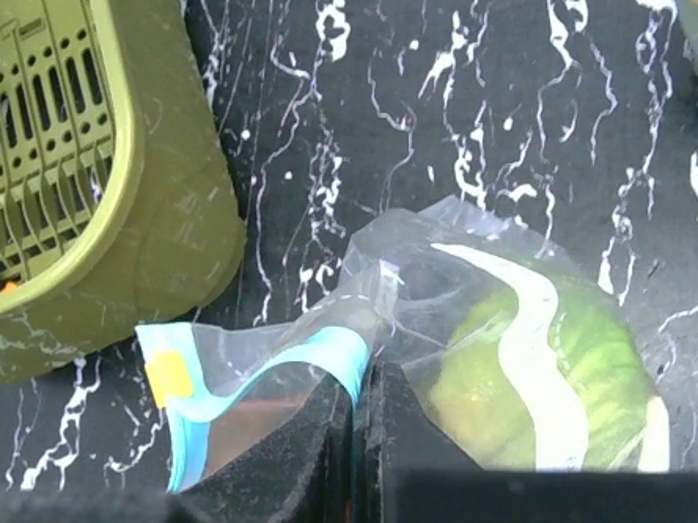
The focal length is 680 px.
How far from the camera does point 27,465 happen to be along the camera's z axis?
0.503m

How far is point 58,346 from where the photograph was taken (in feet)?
1.398

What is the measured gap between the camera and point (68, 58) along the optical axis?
543 mm

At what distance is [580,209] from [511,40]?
12.6cm

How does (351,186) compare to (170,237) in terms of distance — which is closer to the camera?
(170,237)

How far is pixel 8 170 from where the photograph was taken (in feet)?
1.768

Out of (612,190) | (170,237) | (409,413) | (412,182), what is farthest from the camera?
(412,182)

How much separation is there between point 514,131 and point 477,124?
25mm

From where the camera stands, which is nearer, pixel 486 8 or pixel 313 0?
pixel 486 8

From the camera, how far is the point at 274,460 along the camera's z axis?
0.091 meters

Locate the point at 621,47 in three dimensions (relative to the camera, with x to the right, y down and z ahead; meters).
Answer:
(0.174, -0.136, 0.428)

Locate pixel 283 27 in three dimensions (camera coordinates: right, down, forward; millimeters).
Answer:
(-47, -171, 512)

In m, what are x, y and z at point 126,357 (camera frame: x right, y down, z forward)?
(-0.158, 0.069, 0.495)

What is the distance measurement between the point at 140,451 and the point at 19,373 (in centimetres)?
9.4

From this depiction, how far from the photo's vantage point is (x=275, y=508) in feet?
0.241

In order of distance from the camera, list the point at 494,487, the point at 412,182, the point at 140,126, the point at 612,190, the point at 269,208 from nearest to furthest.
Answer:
the point at 494,487 → the point at 140,126 → the point at 612,190 → the point at 412,182 → the point at 269,208

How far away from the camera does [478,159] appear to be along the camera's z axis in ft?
1.451

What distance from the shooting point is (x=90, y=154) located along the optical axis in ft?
1.693

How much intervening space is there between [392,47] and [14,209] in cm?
30.3

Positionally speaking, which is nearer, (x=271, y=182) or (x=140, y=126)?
(x=140, y=126)

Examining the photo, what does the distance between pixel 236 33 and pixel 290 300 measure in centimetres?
21.0

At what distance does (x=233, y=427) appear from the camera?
153 mm

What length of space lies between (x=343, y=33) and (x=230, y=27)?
0.092m
